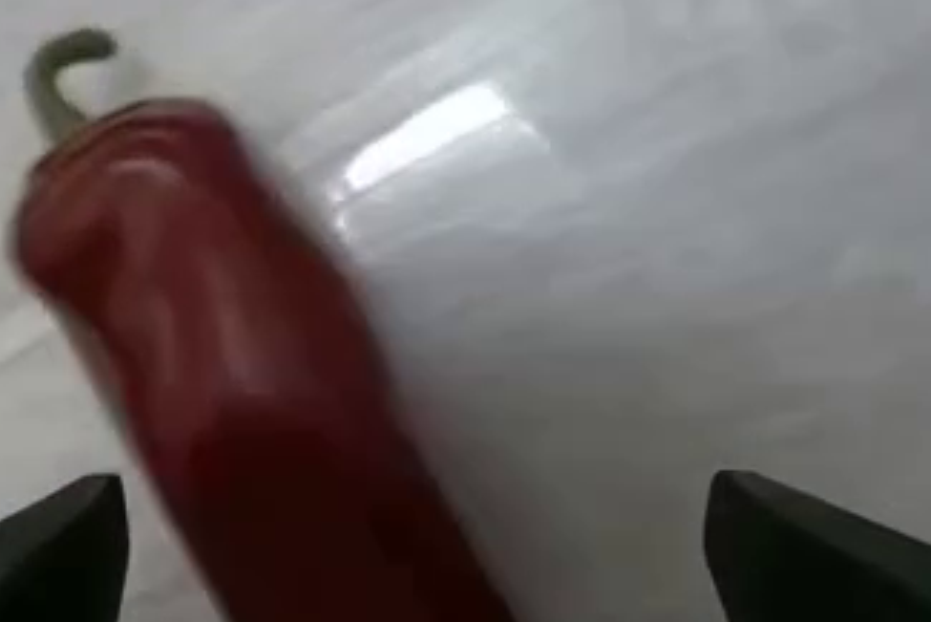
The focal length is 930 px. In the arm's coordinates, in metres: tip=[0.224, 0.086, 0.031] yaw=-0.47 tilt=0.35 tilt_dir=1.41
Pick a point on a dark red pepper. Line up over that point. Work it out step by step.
Dark red pepper: at (276, 454)
Spot straight below the gripper: (417, 508)
Offset right in the picture ≈ -0.017 m
Offset up in the picture ≈ 0.008 m
Picture right, in the arm's axes = (cos(yaw), sin(yaw)) = (cos(-0.47), sin(-0.47)) = (0.892, -0.453)
Picture up, in the arm's axes = (-sin(yaw), cos(yaw)) = (0.453, 0.892)
Move = offset right × picture right + offset up × picture up = -0.017 × (0.892, -0.453) + 0.008 × (0.453, 0.892) = (-0.012, 0.015) m
New position = tip + move = (0.224, 0.086) + (-0.012, 0.015) = (0.212, 0.101) m
Length of the move = √((-0.012)² + 0.015²) = 0.019 m
Already lined up (within 0.02 m)? 0.019 < 0.02, so yes
